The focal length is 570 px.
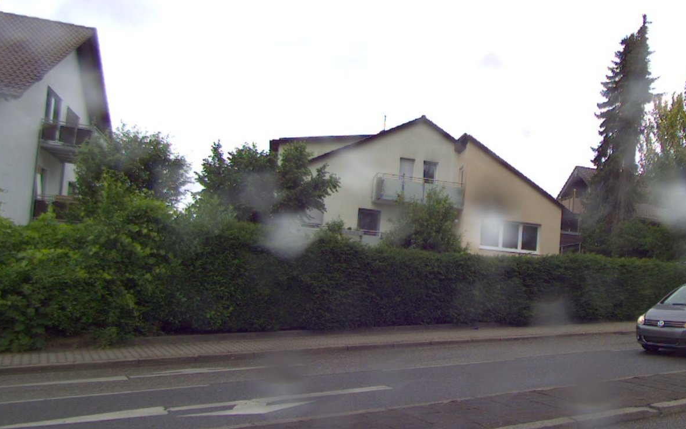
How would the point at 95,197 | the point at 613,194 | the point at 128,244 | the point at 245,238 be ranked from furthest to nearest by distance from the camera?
1. the point at 613,194
2. the point at 95,197
3. the point at 245,238
4. the point at 128,244

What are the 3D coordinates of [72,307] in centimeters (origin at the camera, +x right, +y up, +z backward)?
(-559, -188, -1244)

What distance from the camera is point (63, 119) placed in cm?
2710

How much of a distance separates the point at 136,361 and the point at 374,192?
1822cm

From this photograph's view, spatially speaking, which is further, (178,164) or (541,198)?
(541,198)

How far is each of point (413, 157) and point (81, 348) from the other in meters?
20.9

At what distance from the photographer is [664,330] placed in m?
11.5

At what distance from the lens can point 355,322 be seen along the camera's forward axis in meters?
15.5

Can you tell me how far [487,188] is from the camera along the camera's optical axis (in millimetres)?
28632

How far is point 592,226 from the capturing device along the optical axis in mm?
30425

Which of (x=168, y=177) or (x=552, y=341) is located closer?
(x=552, y=341)

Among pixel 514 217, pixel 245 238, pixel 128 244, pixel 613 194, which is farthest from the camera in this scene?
pixel 613 194

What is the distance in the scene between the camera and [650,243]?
84.3 ft

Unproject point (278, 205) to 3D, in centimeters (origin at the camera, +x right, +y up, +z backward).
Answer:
(-258, 34, -2385)

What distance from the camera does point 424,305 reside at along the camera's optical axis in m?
16.5

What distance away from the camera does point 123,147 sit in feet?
54.0

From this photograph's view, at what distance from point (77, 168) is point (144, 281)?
5.09m

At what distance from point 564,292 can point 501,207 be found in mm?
10224

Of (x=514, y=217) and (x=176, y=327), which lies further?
(x=514, y=217)

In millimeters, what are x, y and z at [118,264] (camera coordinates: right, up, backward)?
(-4896, -1075, -13126)

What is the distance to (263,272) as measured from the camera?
1429 centimetres

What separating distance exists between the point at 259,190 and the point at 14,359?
14106 millimetres

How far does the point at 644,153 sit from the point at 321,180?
1635 cm
